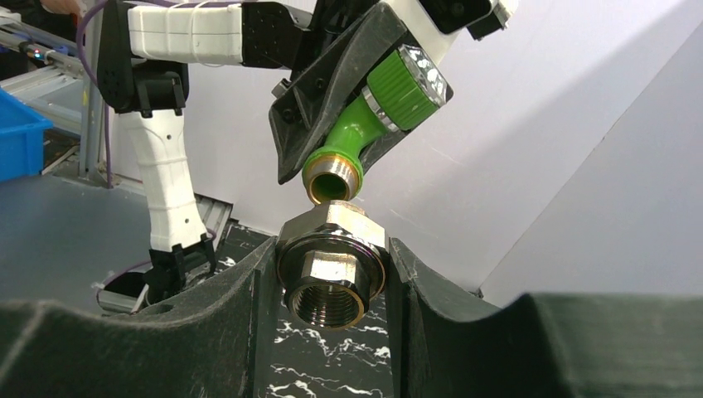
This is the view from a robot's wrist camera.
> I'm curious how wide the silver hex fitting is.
about 3.8 centimetres
